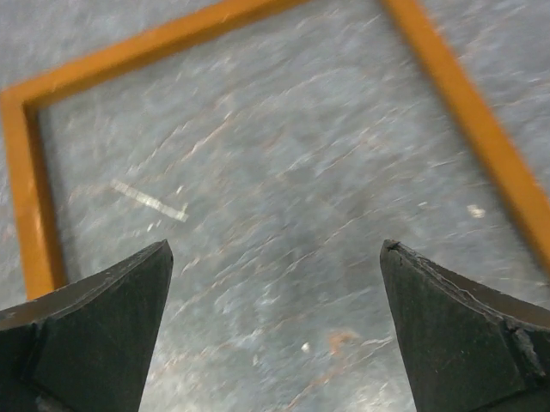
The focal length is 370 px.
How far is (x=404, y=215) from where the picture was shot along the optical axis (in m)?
0.251

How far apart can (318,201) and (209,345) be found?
0.121 metres

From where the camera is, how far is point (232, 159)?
280 mm

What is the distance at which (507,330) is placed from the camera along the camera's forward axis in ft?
0.220

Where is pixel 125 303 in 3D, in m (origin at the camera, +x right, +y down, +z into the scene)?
(-0.042, 0.028, 0.105)

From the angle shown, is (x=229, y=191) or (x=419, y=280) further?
(x=229, y=191)

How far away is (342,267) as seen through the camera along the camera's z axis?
246 mm

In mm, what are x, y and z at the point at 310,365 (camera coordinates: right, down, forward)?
(22, 100, 231)

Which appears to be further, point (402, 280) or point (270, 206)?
point (270, 206)

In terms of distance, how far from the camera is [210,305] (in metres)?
0.250

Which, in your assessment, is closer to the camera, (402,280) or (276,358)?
(402,280)

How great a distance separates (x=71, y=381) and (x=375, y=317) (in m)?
0.192

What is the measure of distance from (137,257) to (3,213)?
0.240 m

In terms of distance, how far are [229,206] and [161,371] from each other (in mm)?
118

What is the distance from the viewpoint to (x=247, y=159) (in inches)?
10.95

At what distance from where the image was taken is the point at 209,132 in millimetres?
289

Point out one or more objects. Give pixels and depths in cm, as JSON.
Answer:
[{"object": "orange rails", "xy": [23, 188], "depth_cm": 27.7}]

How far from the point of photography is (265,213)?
264 millimetres
